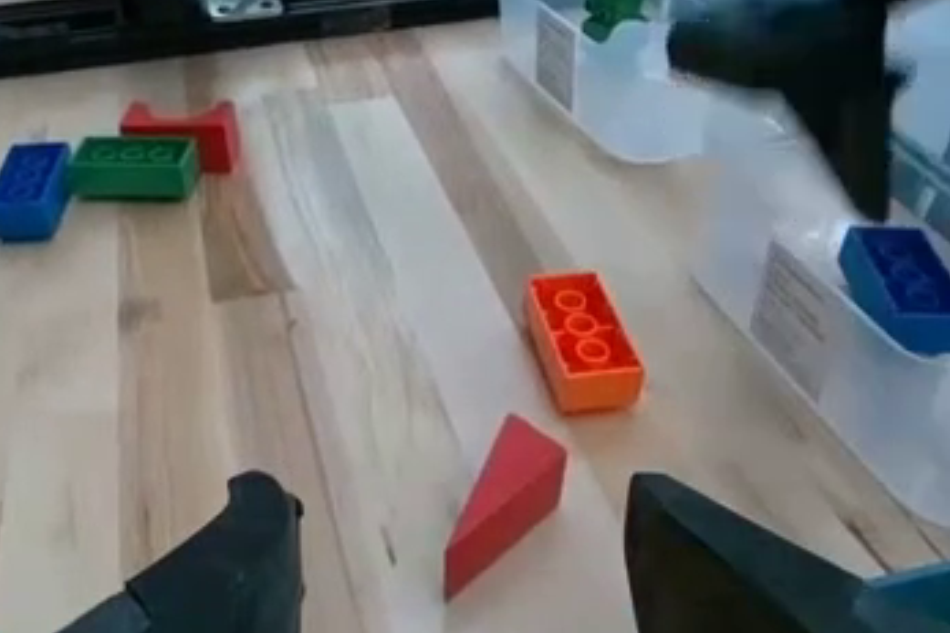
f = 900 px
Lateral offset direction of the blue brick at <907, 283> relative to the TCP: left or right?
Should be right.

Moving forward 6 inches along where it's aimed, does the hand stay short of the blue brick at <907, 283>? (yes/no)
yes

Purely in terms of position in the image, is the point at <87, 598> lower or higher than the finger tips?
In the image, the point at <87, 598> appears lower than the finger tips.

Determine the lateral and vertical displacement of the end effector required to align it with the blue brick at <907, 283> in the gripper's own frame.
The gripper should go 8.3 inches to the right and 1.6 inches down.

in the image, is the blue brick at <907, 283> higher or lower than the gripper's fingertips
The blue brick at <907, 283> is higher in the image.

